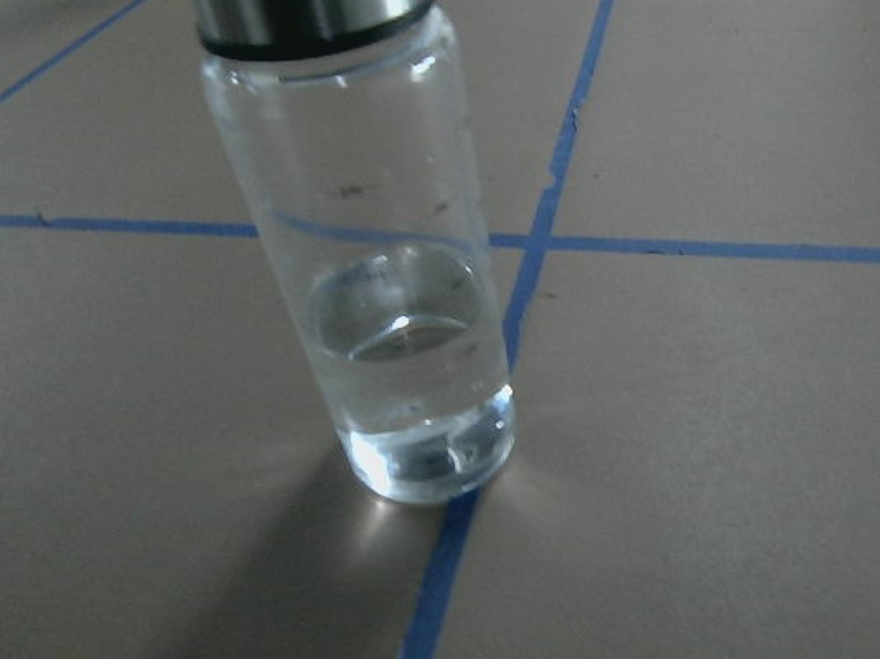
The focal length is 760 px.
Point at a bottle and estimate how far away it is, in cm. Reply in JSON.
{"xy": [332, 70], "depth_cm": 16.3}
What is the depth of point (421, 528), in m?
0.241
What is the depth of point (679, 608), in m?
0.217
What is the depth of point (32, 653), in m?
0.221
